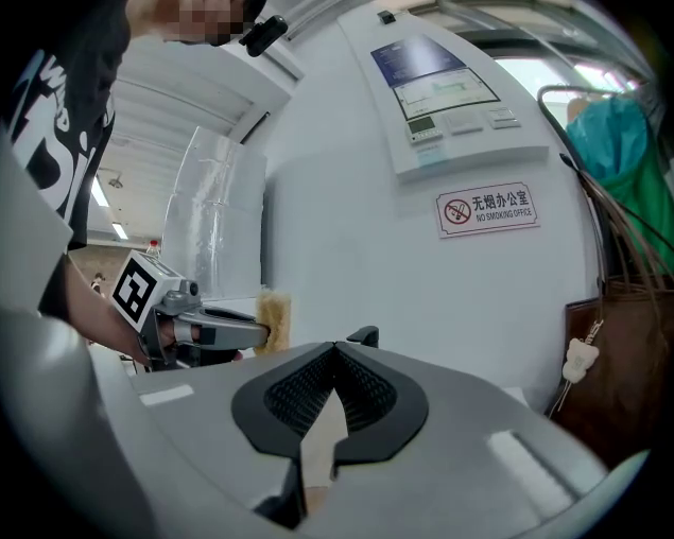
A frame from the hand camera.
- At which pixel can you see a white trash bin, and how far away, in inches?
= White trash bin not visible
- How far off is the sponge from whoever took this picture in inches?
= 6.9
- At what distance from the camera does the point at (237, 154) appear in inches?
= 20.5
